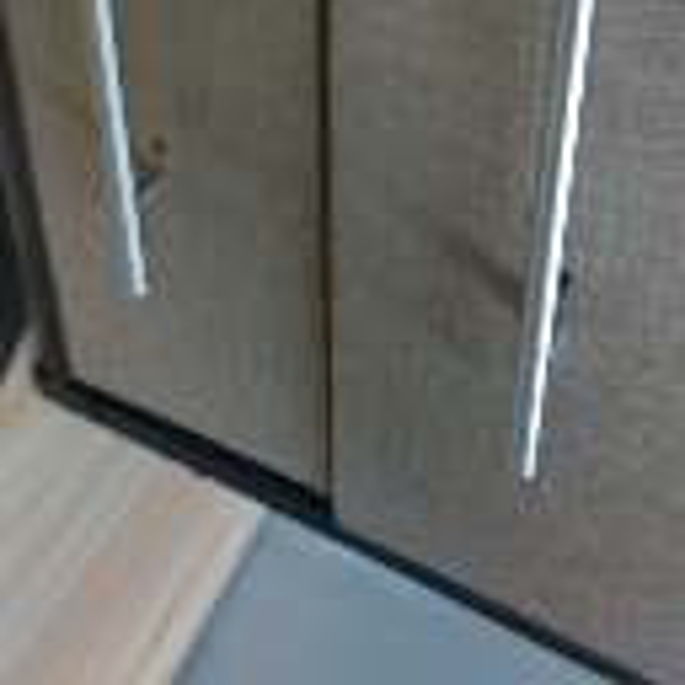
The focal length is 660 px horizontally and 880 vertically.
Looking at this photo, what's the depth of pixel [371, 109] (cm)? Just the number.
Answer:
27.8
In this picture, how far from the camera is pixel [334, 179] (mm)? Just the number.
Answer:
297
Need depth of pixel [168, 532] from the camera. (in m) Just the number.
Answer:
0.643
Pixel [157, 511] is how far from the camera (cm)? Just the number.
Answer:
62.2
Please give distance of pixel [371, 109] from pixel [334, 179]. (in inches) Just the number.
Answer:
1.2
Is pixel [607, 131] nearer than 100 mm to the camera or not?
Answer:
No
